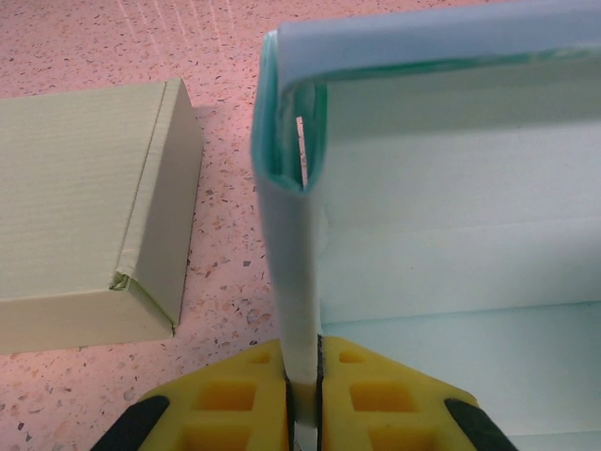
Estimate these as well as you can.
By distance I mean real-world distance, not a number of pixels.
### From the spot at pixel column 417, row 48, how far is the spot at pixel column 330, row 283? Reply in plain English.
79 millimetres or so.

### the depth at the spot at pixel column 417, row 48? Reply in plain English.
It's roughly 54 millimetres from the lens.

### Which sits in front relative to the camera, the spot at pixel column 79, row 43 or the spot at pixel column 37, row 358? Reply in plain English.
The spot at pixel column 37, row 358 is the nearer one.

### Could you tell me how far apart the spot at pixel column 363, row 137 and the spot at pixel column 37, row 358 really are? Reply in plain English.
Somewhere around 141 millimetres.

